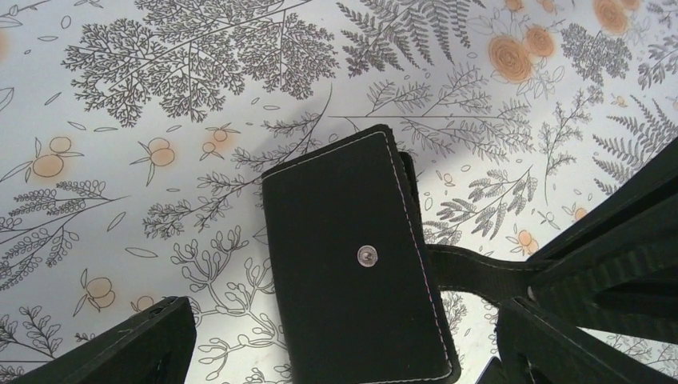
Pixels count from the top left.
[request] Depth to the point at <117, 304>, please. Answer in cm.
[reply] 15.2 cm
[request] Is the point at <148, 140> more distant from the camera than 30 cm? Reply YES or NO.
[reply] NO
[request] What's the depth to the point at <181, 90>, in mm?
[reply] 183 mm
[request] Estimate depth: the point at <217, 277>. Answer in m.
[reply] 0.167 m
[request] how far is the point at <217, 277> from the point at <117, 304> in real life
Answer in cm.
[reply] 4.3 cm
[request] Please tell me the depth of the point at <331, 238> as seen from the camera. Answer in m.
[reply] 0.152 m
